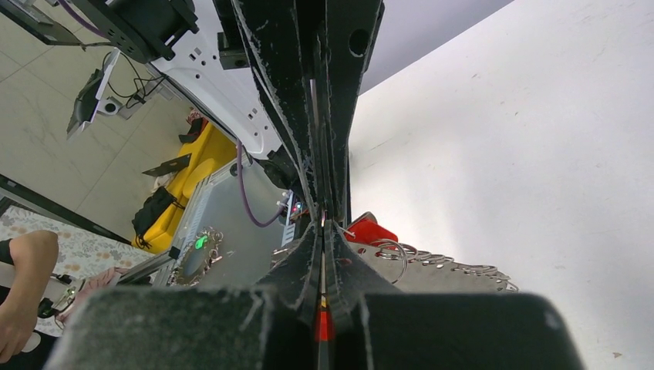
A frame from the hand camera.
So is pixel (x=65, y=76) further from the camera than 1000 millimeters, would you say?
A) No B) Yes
B

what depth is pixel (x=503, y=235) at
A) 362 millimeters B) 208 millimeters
A

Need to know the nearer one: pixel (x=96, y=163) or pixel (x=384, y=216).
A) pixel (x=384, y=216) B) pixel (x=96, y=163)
A

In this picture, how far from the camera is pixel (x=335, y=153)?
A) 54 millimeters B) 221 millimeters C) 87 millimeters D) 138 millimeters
D

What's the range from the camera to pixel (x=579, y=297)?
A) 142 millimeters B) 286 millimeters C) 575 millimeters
B

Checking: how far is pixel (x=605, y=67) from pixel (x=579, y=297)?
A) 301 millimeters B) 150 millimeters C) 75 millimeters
A

